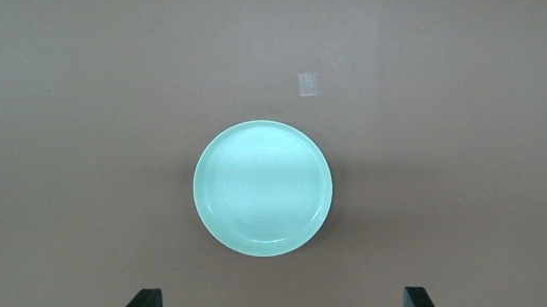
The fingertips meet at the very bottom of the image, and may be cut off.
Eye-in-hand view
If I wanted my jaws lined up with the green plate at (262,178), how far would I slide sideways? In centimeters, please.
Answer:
Left 5.4 centimeters
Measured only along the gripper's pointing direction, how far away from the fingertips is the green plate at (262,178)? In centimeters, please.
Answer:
39.2 centimeters
